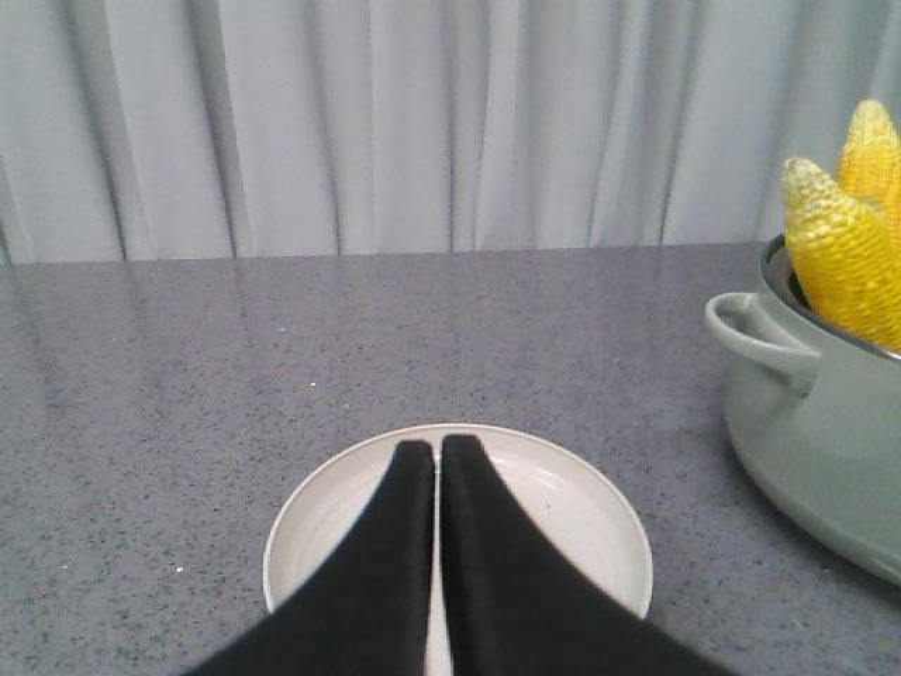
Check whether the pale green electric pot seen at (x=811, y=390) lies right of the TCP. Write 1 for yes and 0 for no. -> 1
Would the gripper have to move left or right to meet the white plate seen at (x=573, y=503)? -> The side of the gripper that the white plate seen at (x=573, y=503) is on is the right.
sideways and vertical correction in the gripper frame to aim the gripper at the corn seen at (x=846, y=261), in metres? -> The sideways and vertical offset from the gripper's axis to the corn seen at (x=846, y=261) is 0.195 metres right and 0.028 metres down.
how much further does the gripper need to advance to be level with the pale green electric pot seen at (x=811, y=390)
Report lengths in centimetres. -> The approach depth from the fingertips to the pale green electric pot seen at (x=811, y=390) is about 20.3 centimetres.
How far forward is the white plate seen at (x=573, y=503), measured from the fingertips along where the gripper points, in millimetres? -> The approach-axis offset between the TCP and the white plate seen at (x=573, y=503) is 227 millimetres.
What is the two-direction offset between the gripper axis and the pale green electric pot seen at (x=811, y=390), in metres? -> The sideways and vertical offset from the gripper's axis to the pale green electric pot seen at (x=811, y=390) is 0.187 metres right and 0.092 metres down.
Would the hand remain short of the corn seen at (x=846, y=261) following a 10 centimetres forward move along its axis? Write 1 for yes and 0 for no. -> 1
